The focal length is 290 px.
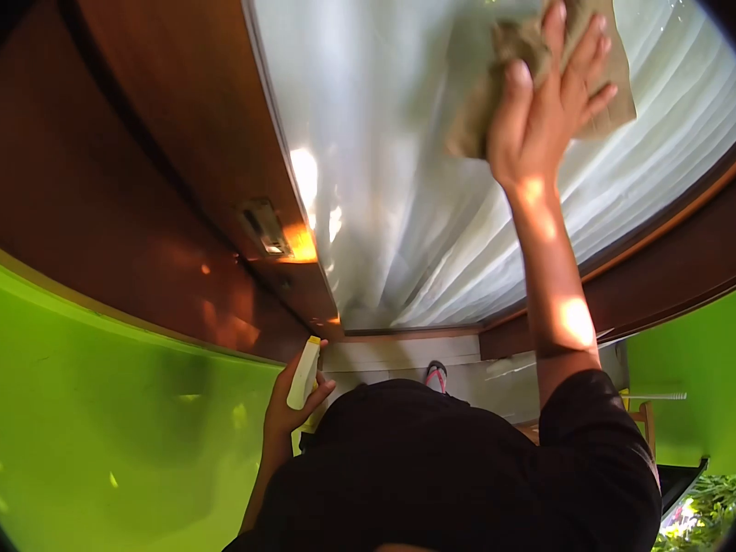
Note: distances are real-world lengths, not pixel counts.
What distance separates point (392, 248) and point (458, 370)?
932mm

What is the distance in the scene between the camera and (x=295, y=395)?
1.063ft

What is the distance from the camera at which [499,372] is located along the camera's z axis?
3.970 feet

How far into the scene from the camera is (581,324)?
0.24 metres

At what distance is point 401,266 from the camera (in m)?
0.98

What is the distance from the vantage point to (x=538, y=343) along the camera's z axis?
0.939 ft

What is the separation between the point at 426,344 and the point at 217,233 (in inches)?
48.19

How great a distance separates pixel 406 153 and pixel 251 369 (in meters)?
0.69

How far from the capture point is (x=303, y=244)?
1.258 ft

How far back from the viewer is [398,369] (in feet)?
4.40

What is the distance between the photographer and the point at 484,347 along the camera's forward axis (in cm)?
134.2

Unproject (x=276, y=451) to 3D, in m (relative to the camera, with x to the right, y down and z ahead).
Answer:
(-0.125, 0.238, 0.318)

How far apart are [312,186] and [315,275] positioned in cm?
17.8

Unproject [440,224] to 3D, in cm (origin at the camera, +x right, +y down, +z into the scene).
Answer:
(14.2, -10.0, 53.7)

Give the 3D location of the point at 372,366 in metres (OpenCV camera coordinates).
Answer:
(0.022, 0.441, 1.334)

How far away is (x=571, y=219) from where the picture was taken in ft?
1.23
